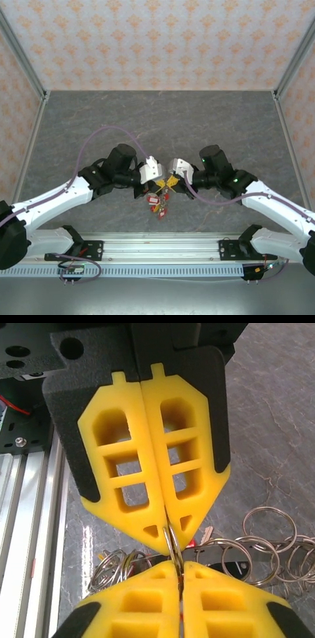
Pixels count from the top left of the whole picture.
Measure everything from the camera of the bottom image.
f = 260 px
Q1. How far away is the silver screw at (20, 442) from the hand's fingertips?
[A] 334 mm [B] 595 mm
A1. A

